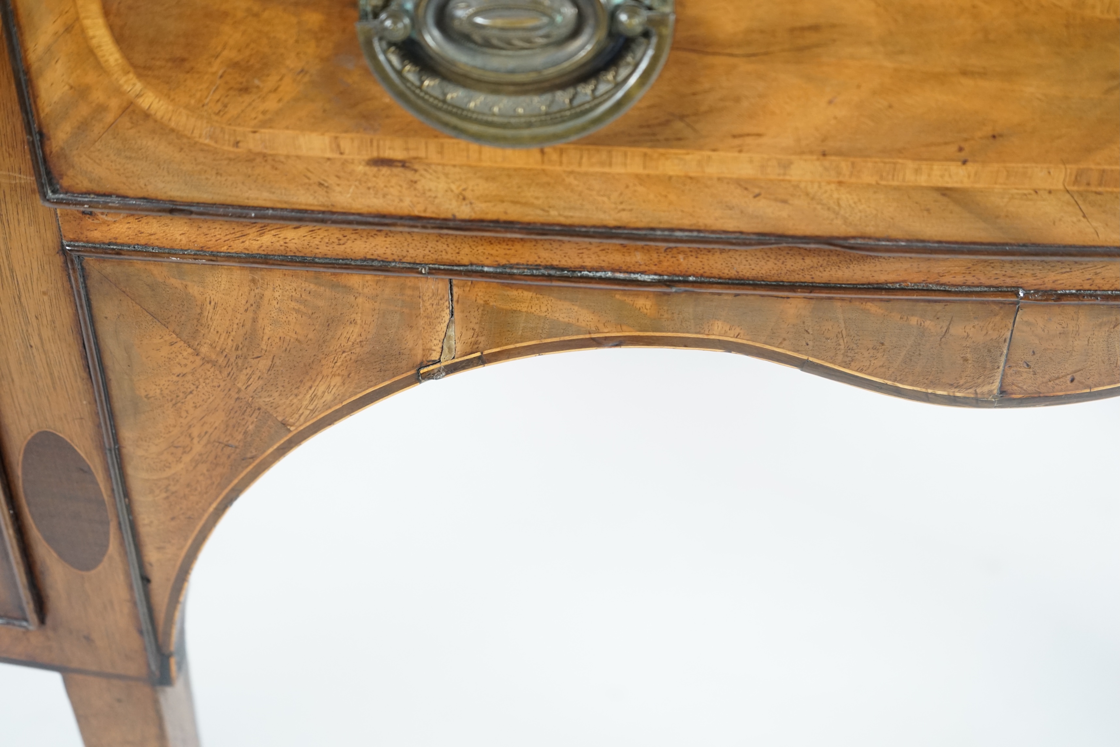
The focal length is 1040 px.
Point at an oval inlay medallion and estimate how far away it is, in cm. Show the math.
Location: (65, 501)
Edges: (37, 434), (93, 568)
Apparent size = sqrt((93 - 37)^2 + (568 - 434)^2) = 145 px
Real size ≈ 3.9 cm
Depth = focal length * real size / apparent size = 1040 * 3.9 / 145 = 28.0 cm
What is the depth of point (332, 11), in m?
0.210
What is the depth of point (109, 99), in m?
0.225
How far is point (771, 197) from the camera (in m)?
0.221
